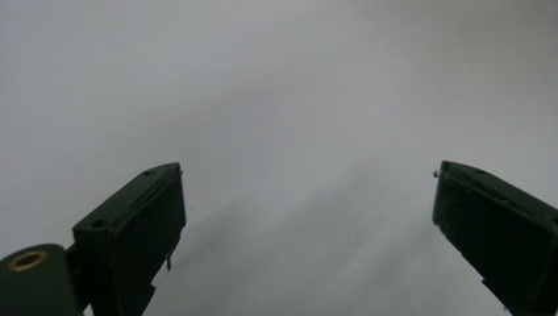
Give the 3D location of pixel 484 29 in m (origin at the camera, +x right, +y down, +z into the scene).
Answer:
(0.141, -0.088, 0.194)

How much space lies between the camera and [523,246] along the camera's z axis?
0.063 meters

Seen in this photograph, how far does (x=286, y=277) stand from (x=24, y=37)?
0.205 m

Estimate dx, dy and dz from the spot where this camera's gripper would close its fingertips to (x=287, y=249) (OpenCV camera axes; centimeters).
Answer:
(-0.6, 3.0, 0.4)

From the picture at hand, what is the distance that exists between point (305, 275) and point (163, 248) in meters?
0.058

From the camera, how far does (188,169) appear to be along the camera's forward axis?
13.3 centimetres

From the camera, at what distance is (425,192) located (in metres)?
0.132

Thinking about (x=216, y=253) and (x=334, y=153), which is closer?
(x=216, y=253)

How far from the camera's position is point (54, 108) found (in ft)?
0.482

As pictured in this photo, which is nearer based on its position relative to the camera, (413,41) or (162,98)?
(162,98)

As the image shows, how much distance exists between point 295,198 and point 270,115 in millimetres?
48

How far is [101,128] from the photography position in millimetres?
142

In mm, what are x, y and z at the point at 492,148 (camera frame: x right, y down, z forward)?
(110, -5, 146)

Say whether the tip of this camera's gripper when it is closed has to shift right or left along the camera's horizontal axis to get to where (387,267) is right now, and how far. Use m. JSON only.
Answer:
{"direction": "right", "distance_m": 0.034}

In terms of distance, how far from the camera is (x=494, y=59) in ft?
0.588

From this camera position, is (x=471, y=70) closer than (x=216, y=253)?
No

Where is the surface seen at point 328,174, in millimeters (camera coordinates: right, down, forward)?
(23, 8, 135)

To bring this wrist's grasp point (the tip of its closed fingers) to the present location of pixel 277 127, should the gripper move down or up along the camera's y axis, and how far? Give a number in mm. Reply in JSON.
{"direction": "up", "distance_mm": 23}

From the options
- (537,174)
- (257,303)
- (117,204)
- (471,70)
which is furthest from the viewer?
(471,70)

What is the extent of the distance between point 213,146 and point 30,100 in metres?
0.101

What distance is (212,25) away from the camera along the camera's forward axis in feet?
0.605

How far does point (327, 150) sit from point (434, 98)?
0.074 metres

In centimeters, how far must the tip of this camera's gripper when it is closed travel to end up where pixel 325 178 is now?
2.3

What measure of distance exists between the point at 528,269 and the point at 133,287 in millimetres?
88

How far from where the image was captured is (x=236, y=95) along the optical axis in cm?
15.6

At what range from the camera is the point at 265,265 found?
114mm

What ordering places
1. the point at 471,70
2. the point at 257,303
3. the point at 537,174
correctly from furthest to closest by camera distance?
the point at 471,70
the point at 537,174
the point at 257,303
